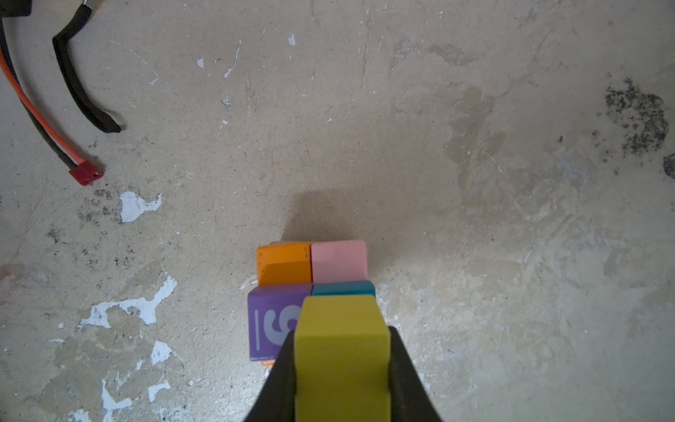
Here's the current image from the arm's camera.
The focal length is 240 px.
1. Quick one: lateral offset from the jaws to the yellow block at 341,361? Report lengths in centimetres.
right: 0.2
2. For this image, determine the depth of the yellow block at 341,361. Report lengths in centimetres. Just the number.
6.7
